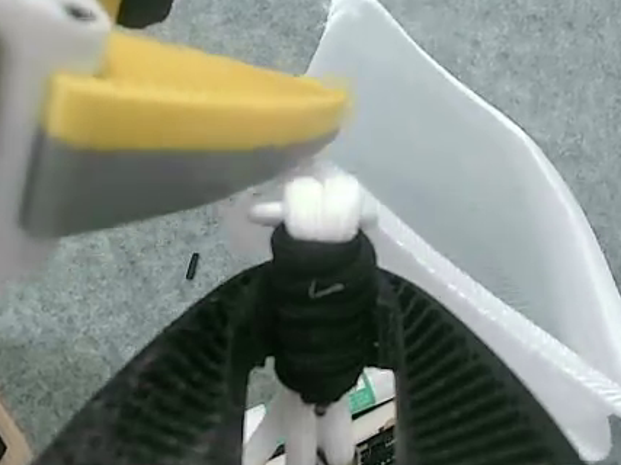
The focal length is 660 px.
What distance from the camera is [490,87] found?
13.23 inches

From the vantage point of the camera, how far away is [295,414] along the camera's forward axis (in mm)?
130

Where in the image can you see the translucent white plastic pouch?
(487, 204)

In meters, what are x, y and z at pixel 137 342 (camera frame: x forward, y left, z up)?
(0.307, 0.077, -0.049)

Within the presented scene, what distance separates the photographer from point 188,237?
0.316 meters

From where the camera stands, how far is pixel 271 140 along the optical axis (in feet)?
0.346

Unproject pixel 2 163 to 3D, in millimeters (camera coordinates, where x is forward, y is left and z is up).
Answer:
(83, 37, 8)

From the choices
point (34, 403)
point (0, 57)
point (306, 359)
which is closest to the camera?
point (0, 57)

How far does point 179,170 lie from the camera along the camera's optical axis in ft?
0.311

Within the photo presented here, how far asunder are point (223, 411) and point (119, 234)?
0.235 meters

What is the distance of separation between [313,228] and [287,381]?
0.100ft

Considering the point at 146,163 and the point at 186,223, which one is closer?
the point at 146,163

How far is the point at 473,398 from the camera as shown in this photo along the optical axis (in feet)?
0.310

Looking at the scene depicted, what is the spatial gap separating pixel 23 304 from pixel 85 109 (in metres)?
0.250

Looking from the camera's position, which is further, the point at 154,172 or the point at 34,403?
the point at 34,403

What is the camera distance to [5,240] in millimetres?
91

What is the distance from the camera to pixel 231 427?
94 millimetres
